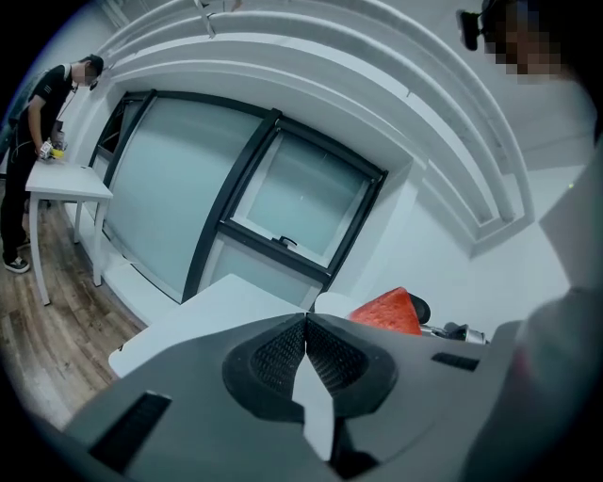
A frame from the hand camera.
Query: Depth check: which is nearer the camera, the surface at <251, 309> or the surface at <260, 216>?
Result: The surface at <251, 309> sits closer.
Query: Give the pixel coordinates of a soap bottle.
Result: I don't see the soap bottle anywhere in the frame.
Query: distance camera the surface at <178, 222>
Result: The depth is 0.893 meters.
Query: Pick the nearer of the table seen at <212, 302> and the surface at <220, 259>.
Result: The table seen at <212, 302>, I think.
